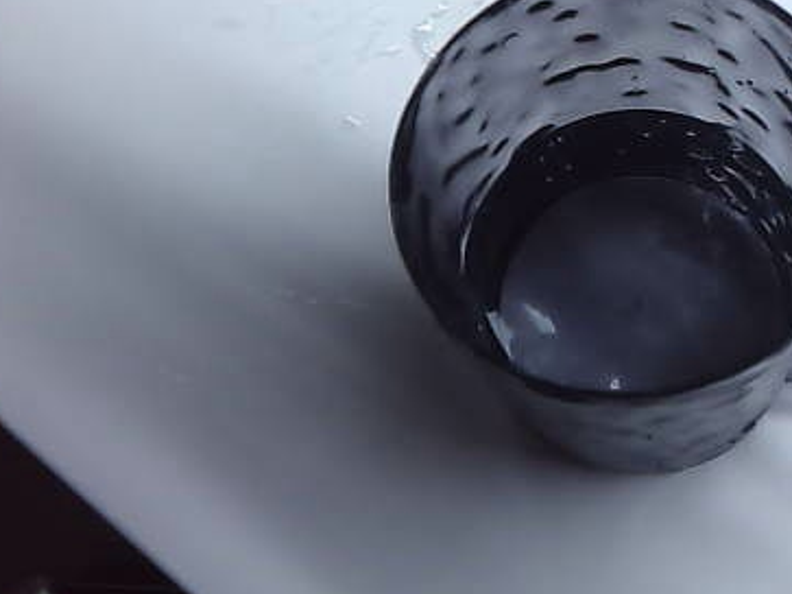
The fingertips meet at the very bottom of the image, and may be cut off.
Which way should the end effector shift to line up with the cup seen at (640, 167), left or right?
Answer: right
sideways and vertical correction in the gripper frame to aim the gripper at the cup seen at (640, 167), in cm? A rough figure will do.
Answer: right by 3 and down by 4
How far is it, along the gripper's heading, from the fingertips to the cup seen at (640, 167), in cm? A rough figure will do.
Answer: 15
